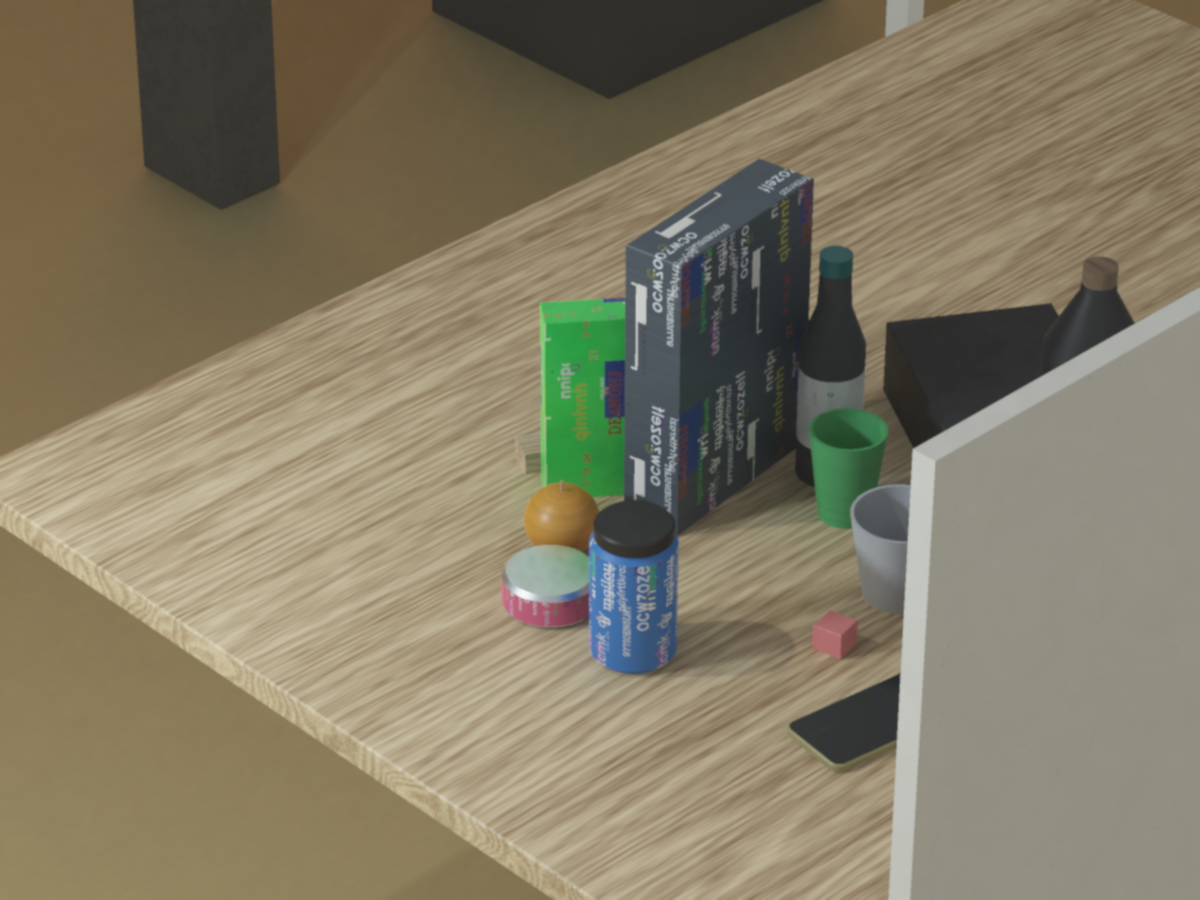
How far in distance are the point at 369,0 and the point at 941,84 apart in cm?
185.1

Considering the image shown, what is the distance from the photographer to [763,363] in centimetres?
363.0

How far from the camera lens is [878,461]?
359.2 centimetres

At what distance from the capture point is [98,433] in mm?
3753

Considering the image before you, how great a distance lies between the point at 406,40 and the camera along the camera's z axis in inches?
232.58

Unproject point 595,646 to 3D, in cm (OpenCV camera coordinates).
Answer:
(-0.4, 16.8, 344.3)

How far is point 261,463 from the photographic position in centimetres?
371.2

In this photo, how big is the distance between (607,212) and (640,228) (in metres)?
0.05

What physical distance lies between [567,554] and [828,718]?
299 millimetres

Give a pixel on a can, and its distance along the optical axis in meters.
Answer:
(547, 586), 3.490 meters

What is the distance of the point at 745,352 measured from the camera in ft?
11.80

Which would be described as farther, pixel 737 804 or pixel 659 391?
pixel 659 391

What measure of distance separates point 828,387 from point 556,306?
0.840 feet

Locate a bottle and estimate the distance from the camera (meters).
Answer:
[829,354], 3.602 meters

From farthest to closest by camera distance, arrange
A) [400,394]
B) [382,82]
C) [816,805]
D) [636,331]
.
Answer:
[382,82] > [400,394] > [636,331] > [816,805]

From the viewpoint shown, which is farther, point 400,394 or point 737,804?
point 400,394

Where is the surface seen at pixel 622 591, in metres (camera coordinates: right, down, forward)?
(0.019, 0.119, 3.390)

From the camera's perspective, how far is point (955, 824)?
2876 millimetres

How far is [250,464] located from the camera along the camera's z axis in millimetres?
3711
